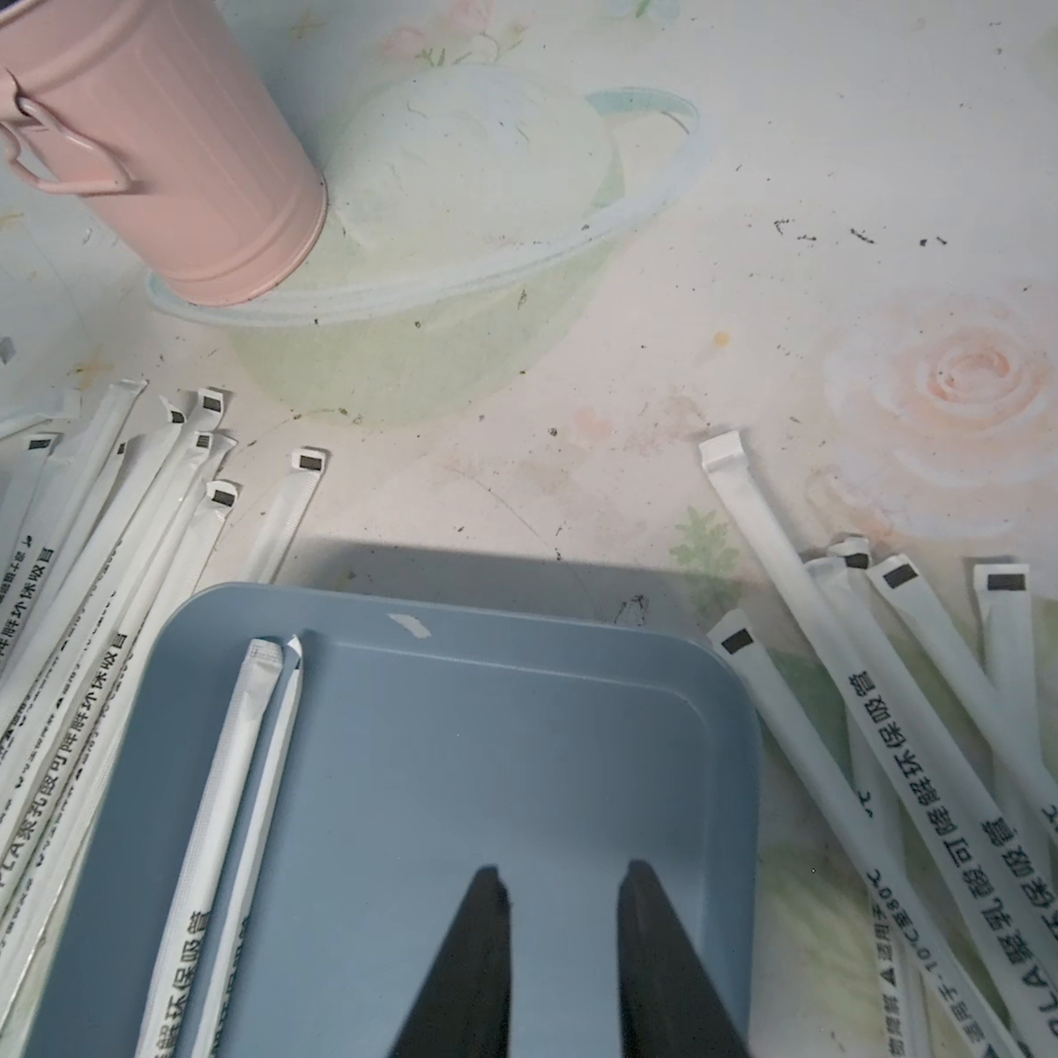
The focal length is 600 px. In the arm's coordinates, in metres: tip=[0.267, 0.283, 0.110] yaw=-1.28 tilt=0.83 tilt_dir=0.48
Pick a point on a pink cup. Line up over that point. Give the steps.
Pink cup: at (124, 85)
Spot straight below the gripper: (614, 836)
Offset right in the image: about -0.153 m
Offset up in the image: about 0.223 m
Image right, in the arm's axes = (cos(yaw), sin(yaw)) = (cos(-1.28), sin(-1.28)) = (0.287, -0.958)
Image up, in the arm's axes = (-sin(yaw), cos(yaw)) = (0.958, 0.287)
Move = offset right * image right + offset up * image up = -0.153 * (0.287, -0.958) + 0.223 * (0.958, 0.287) = (0.170, 0.211) m
Goal = tip + move = (0.267, 0.283) + (0.170, 0.211) = (0.437, 0.494) m
Distance to move = sqrt(0.170^2 + 0.211^2) = 0.271 m
Lined up to begin with (within 0.02 m)? 0.271 >= 0.02, so no
